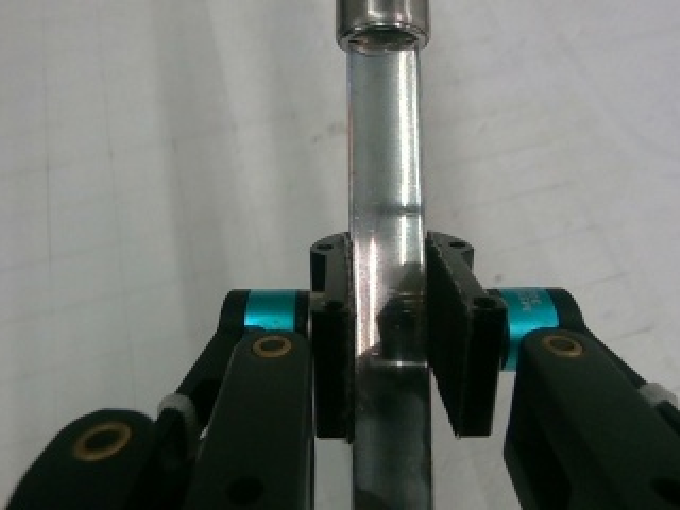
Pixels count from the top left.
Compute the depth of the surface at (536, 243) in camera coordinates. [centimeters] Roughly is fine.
16cm
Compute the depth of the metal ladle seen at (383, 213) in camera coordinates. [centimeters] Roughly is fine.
10cm
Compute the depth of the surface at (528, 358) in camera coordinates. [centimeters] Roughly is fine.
7cm
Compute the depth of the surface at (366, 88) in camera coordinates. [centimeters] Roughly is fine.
10cm
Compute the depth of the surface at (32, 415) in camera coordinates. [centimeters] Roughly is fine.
14cm
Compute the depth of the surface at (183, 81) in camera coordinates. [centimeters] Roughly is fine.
19cm
